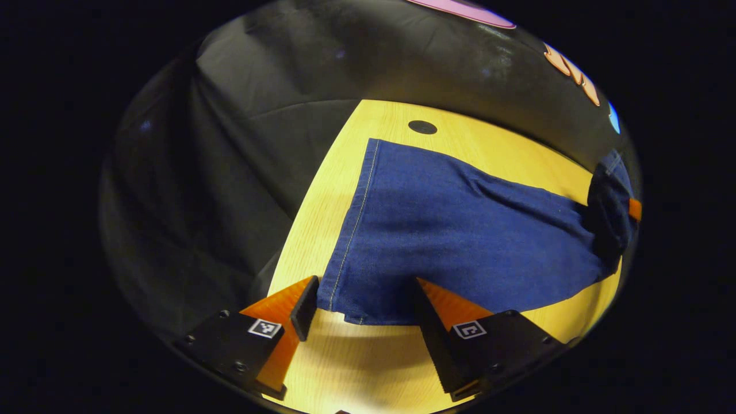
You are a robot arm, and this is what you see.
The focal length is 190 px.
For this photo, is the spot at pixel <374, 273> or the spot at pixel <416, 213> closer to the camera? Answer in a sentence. The nearer to the camera, of the spot at pixel <374, 273> and the spot at pixel <416, 213>, is the spot at pixel <374, 273>.
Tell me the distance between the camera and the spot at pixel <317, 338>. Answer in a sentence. The z-distance from the camera to the spot at pixel <317, 338> is 4.3 inches.
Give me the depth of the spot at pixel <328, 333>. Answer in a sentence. As far as I can tell, the spot at pixel <328, 333> is 4.5 inches from the camera.
